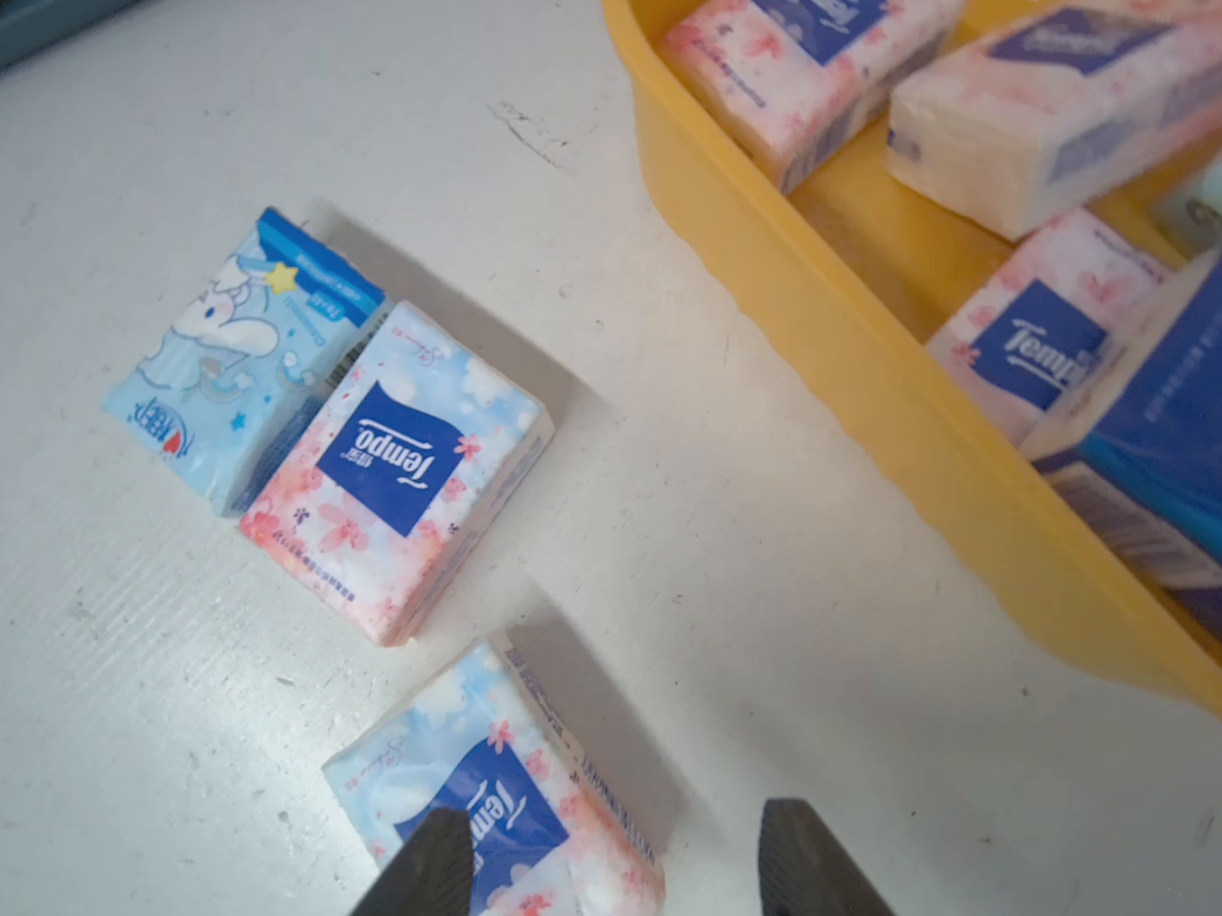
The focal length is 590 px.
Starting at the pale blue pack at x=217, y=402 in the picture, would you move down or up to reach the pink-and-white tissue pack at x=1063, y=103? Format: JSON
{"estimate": "up"}
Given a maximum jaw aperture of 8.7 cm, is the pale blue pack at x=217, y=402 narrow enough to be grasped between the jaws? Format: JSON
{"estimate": true}
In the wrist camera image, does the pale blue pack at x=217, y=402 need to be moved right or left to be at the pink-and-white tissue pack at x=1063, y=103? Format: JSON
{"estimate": "right"}
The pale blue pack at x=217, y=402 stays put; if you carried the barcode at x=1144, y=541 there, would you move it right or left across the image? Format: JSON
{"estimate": "left"}
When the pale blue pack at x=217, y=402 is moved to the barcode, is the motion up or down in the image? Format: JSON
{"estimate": "down"}
